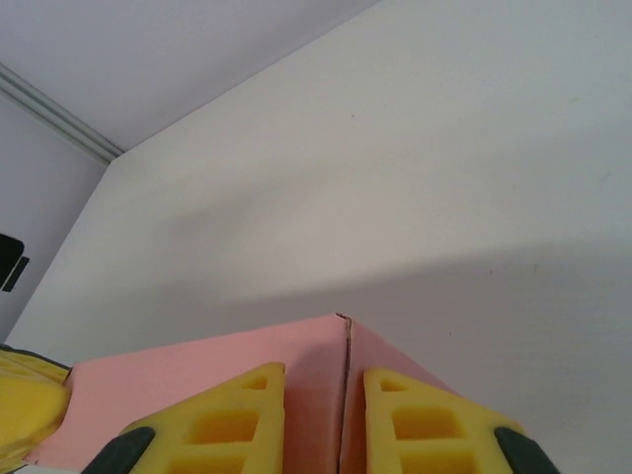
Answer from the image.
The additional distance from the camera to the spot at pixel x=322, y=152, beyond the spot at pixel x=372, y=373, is 23.4 cm.
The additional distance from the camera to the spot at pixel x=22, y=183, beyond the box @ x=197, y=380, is 56.2 cm.
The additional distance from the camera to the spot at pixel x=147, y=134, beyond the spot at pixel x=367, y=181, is 47.8 cm.
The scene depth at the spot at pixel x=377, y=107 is 30.4 cm.
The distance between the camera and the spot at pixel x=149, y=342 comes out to 33.0 cm.
